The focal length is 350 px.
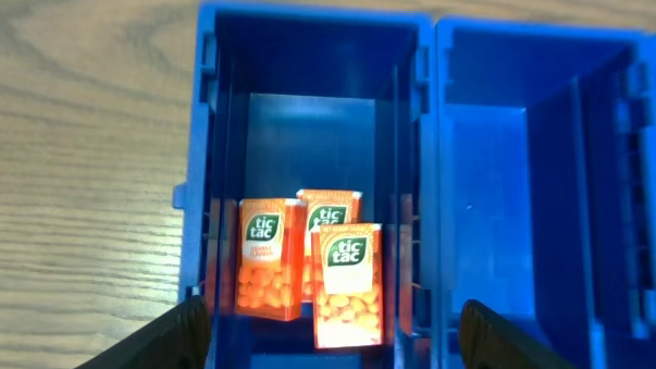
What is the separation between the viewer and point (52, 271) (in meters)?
0.20

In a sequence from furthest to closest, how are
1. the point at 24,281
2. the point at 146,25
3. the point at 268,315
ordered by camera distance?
the point at 146,25 → the point at 24,281 → the point at 268,315

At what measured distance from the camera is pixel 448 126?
0.14m

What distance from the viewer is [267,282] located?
0.572ft

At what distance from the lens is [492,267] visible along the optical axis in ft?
0.71

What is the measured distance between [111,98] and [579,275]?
28.2 cm

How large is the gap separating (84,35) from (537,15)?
0.30m

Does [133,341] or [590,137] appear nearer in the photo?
[133,341]

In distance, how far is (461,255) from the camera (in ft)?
0.71

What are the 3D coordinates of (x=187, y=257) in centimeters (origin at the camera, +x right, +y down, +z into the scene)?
(-5.0, 2.6, 12.6)

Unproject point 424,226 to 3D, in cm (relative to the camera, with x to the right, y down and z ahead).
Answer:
(3.7, 1.6, 13.4)

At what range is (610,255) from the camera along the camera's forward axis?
16.2 centimetres

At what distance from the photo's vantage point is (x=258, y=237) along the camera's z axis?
6.98 inches

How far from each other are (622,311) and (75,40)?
32.8cm

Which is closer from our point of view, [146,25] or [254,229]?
[254,229]

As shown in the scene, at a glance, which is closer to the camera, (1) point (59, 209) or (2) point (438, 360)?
(2) point (438, 360)

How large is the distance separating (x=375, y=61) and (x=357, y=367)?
0.509ft

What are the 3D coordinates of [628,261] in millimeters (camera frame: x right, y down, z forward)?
(132, 34, 153)

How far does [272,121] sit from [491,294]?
0.17m

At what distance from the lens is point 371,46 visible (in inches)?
6.60

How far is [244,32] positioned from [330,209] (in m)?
0.10

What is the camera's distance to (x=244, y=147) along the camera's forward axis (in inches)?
8.13

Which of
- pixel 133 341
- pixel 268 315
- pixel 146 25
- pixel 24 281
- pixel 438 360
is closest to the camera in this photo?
pixel 133 341
